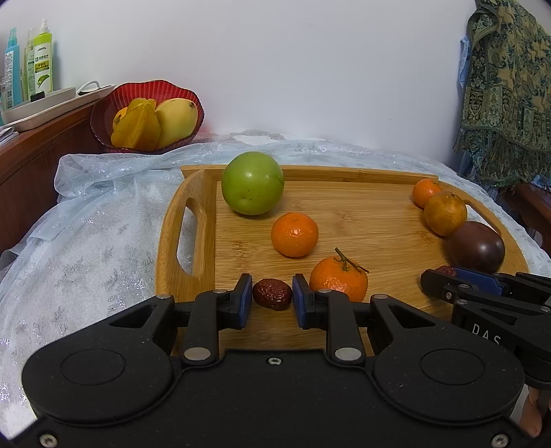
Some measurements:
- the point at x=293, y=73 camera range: 52.5 centimetres.
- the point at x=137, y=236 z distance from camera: 21.6 centimetres.
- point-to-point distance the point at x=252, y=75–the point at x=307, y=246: 47.8 centimetres.
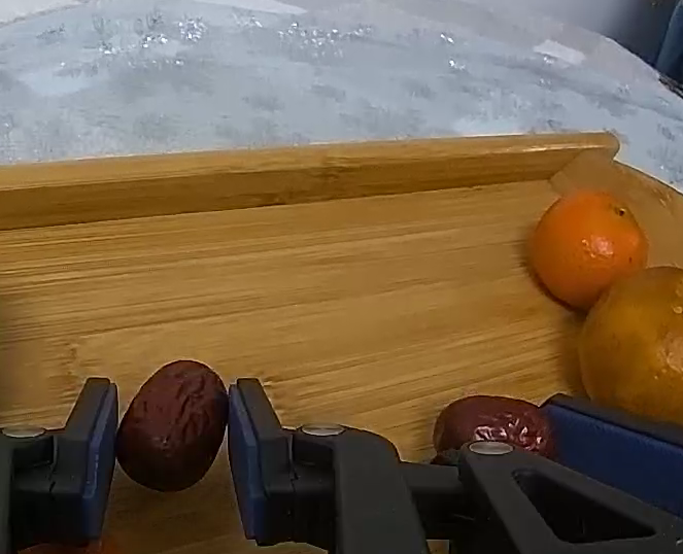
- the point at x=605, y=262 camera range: 24.8 centimetres.
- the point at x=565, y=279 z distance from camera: 25.4 centimetres.
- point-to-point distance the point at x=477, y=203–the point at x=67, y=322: 16.5 centimetres.
